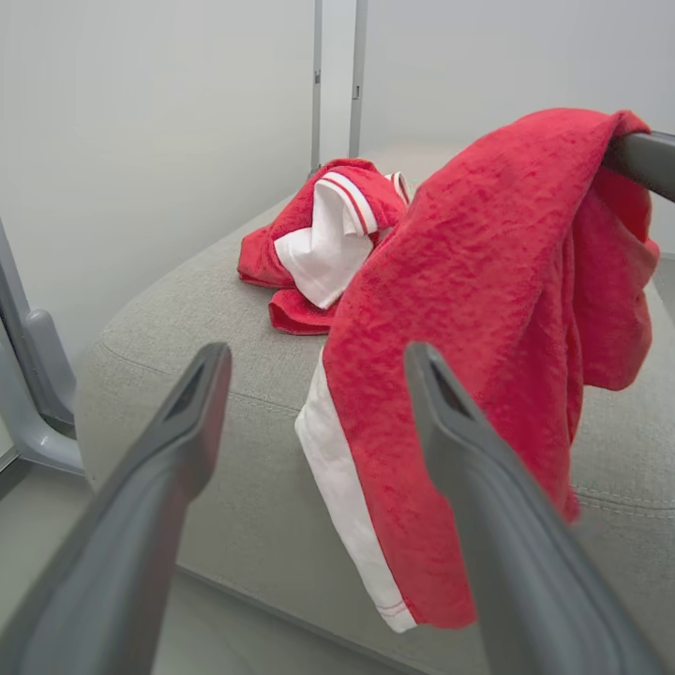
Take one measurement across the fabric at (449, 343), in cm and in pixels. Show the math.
True size: about 12.2 cm
Opposite edges: (342, 297), (581, 401)
Size in the image = sqrt((581 - 342)^2 + (401 - 297)^2) = 261 px
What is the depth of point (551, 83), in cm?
110.8
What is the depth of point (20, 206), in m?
0.577
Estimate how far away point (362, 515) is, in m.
0.243
